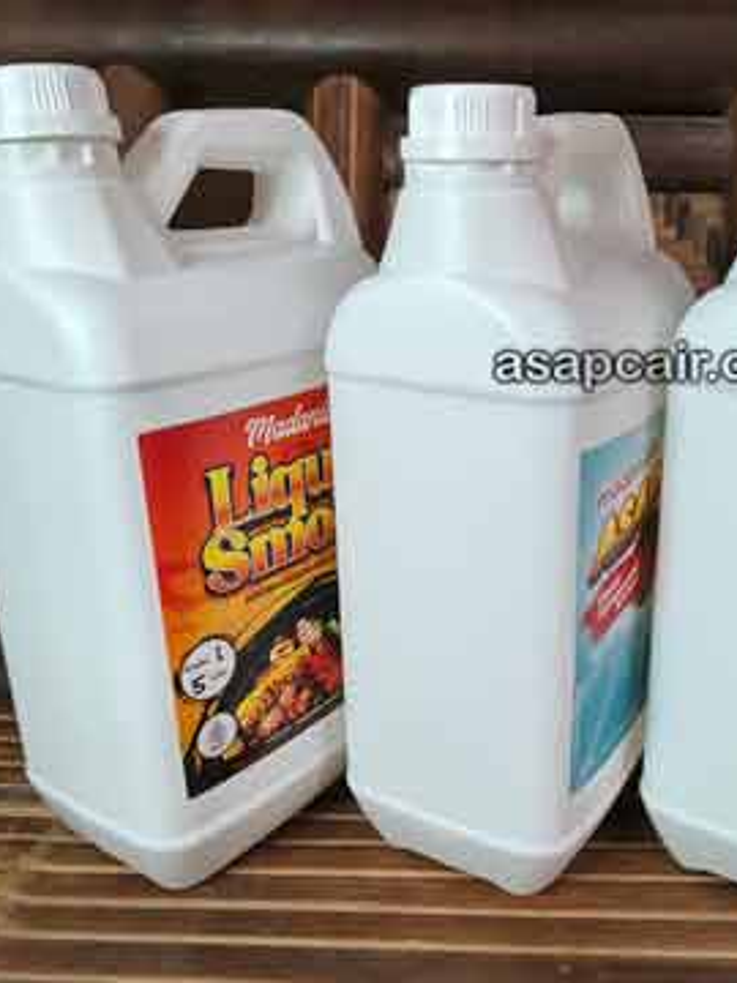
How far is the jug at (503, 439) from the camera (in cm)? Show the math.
Opposite edges: (530, 88), (451, 869)
True span ≈ 36.1 cm
Apparent span = √((530 − 451)² + (869 − 88)²) = 785 px
Focal length ≈ 870 px
Depth = focal length × true span / apparent span = 870 × 36.1 / 785 = 40.0 cm
